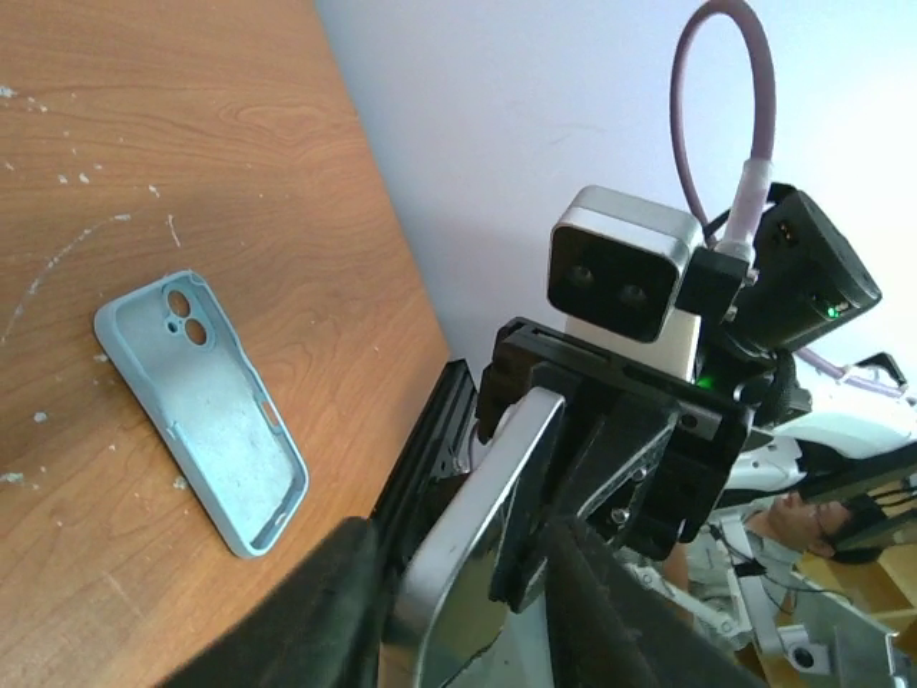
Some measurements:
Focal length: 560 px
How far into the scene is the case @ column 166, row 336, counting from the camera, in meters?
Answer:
0.289
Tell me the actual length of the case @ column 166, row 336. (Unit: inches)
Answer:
6.0
